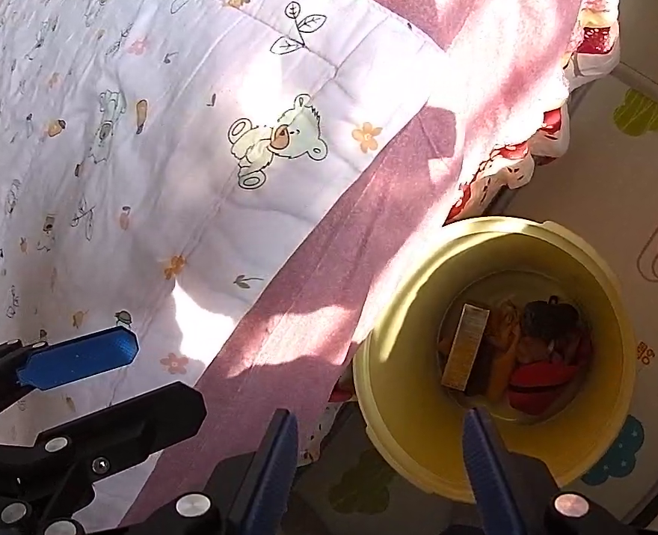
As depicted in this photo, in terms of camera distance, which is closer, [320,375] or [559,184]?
[320,375]

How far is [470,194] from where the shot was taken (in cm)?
49.8

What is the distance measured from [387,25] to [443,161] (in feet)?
0.39

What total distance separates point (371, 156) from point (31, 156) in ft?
1.19

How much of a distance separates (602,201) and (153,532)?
0.71 m

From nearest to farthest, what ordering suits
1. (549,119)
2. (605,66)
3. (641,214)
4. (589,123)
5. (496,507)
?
(496,507) < (549,119) < (605,66) < (641,214) < (589,123)

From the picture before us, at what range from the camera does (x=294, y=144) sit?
0.23m

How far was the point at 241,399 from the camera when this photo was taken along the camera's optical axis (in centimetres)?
32.4

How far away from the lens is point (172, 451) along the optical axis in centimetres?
31.1

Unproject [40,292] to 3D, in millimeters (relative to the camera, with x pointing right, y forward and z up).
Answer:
(-252, 343, -17)

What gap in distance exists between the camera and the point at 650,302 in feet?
1.82

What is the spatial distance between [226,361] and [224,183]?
114mm

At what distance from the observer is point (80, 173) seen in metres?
0.32

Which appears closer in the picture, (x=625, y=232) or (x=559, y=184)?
(x=625, y=232)

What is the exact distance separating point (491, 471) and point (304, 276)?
218 mm

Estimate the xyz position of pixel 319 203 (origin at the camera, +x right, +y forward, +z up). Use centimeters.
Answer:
(-0.5, 24.4, 3.4)

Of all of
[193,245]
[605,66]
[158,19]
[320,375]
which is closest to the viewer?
[193,245]

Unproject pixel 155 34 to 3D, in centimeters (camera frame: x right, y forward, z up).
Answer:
(-12.6, 27.9, 16.5)

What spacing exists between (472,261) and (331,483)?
47.4 cm

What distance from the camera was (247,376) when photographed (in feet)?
1.03

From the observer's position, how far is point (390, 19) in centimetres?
22.0

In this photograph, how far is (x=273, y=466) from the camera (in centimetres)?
9.5

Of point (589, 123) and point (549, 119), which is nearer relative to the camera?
point (549, 119)
